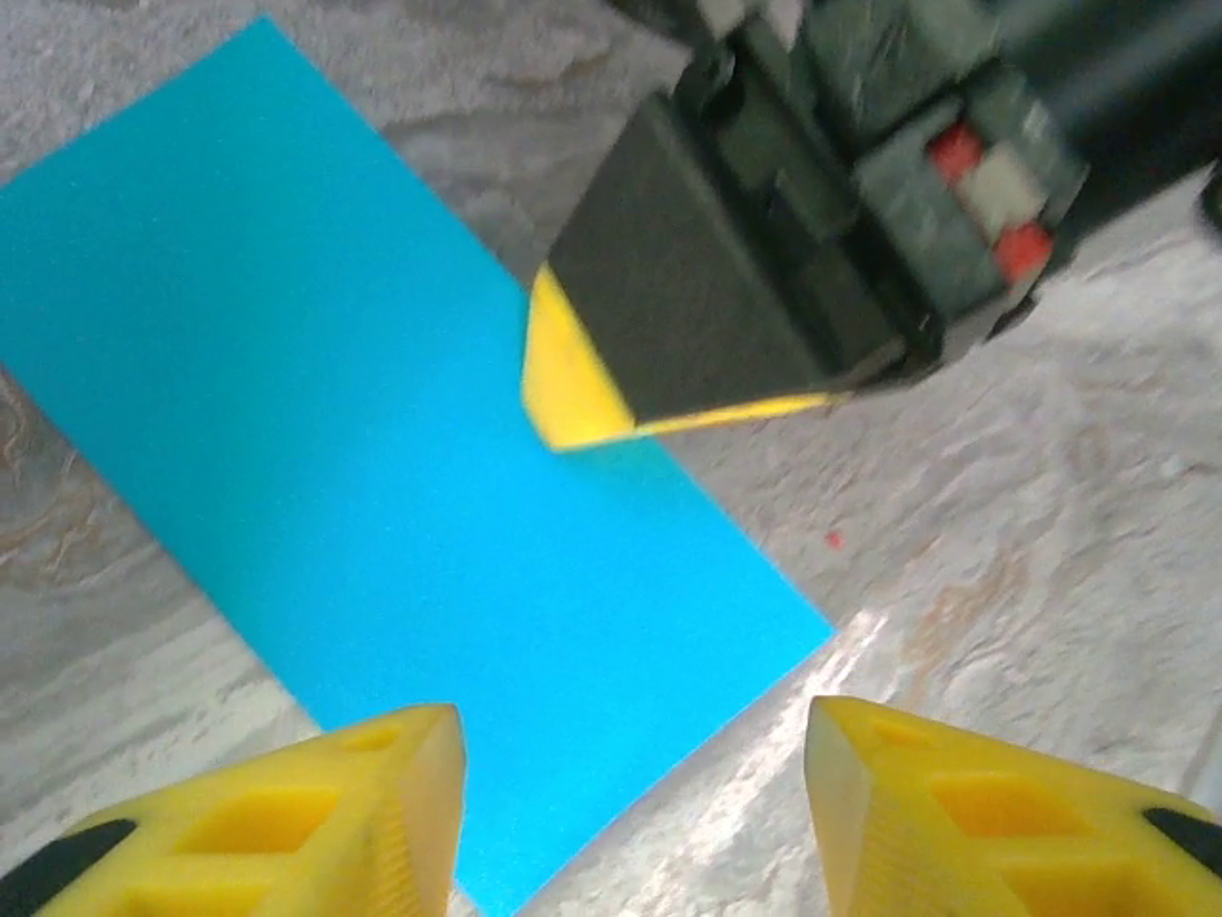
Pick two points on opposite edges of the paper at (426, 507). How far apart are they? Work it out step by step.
True span ~ 20.4 cm
Opposite edges: (94, 128), (664, 777)
Span in the image = sqrt((664 - 94)**2 + (777 - 128)**2) = 864 px
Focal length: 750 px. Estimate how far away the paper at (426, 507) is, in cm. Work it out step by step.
Distance = focal length * true span / span in the image = 750 * 20.4 / 864 = 17.7 cm
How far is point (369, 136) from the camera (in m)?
0.186
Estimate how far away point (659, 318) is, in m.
0.130
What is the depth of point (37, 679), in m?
0.155
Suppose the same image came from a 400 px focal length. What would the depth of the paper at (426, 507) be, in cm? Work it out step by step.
Distance = focal length * true span / span in the image = 400 * 20.4 / 864 = 9.4 cm
